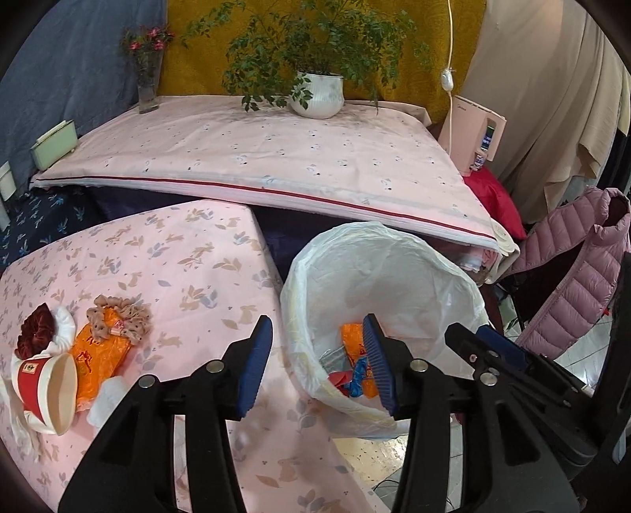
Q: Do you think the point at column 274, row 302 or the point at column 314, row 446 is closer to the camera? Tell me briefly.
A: The point at column 314, row 446 is nearer the lens.
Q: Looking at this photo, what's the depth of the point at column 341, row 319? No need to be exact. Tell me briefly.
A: The camera is 43 cm from the point at column 341, row 319.
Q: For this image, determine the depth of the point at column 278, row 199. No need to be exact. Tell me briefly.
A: Depth: 35 cm.
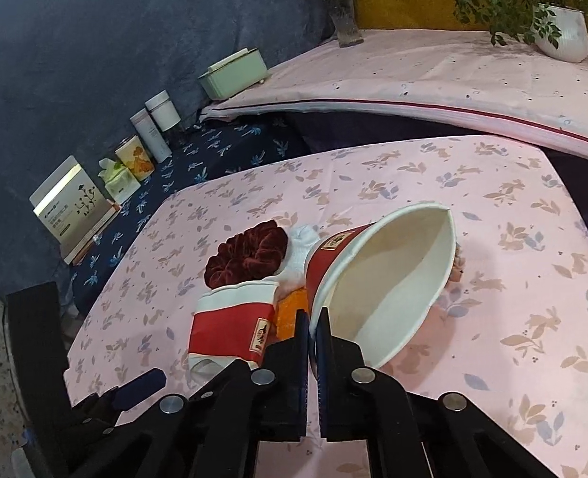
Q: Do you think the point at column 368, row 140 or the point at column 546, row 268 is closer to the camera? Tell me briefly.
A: The point at column 546, row 268 is nearer the lens.
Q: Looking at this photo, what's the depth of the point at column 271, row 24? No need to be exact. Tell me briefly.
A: The camera is 89 cm from the point at column 271, row 24.
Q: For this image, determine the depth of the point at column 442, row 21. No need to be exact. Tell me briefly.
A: Depth: 72 cm.
